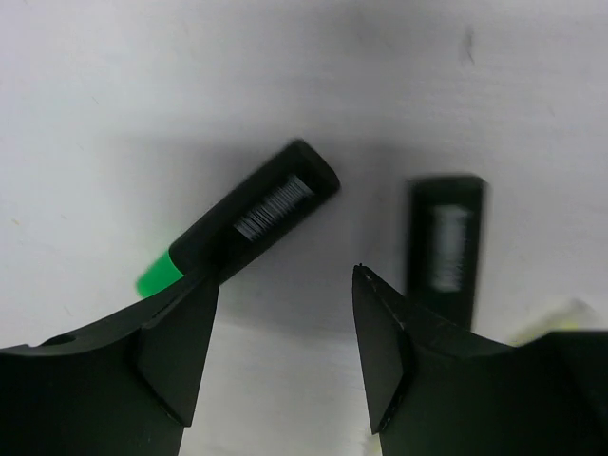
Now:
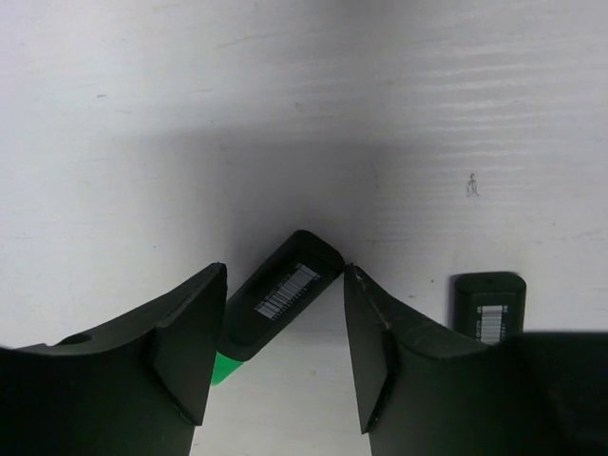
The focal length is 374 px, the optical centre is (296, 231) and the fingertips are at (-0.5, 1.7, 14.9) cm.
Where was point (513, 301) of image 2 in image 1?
[473, 208]
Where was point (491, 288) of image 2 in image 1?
[452, 193]
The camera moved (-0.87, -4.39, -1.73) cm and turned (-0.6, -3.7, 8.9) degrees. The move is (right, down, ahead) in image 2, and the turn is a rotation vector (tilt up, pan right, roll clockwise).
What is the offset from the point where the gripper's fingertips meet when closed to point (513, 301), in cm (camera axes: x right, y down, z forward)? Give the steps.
Same point in image 1: (473, 208)
Lens distortion: small
Corrected for the turn = (473, 208) rotated by (0.6, 3.7, -8.9) degrees = (497, 173)
Parallax in y = 173 - 301 = -128 px
Pixels from centre = 173 - 231 = -58 px
Depth = (focal length × move down - pixels from centre × move ahead) / parallax = (374 × (-4.39) - (-58) × (-1.73)) / (-128) = (-1641.86 - 100.34) / (-128) = -1742.2 / (-128) = 13.6 cm
Right of the camera = (x - centre x) × depth / focal length = (513 - 296) × 13.6 / 374 = 7.9 cm
Down from the camera = (y - centre y) × depth / focal length = (301 - 231) × 13.6 / 374 = 2.5 cm
Offset = (right, down, depth) - fingertips = (7.9, 2.5, 13.6) - (-0.5, 1.7, 14.9) = (8.4, 0.8, -1.3) cm
If I closed now, would that point be between the fingertips? no
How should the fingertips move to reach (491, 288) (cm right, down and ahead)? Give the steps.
Same point in image 1: (452, 193)
Lens distortion: small
Corrected for the turn = (452, 193) rotated by (0.6, 3.7, -8.9) degrees = (473, 162)
Parallax in y = 162 - 288 = -126 px
Pixels from centre = 162 - 231 = -69 px
Depth = (focal length × move down - pixels from centre × move ahead) / parallax = (374 × (-4.39) - (-69) × (-1.73)) / (-126) = (-1641.86 - 119.37) / (-126) = -1761.23 / (-126) = 14.0 cm
Right of the camera = (x - centre x) × depth / focal length = (491 - 296) × 14.0 / 374 = 7.3 cm
Down from the camera = (y - centre y) × depth / focal length = (288 - 231) × 14.0 / 374 = 2.1 cm
Offset = (right, down, depth) - fingertips = (7.3, 2.1, 14.0) - (-0.5, 1.7, 14.9) = (7.8, 0.4, -0.9) cm
If I closed now, would that point be between the fingertips? no
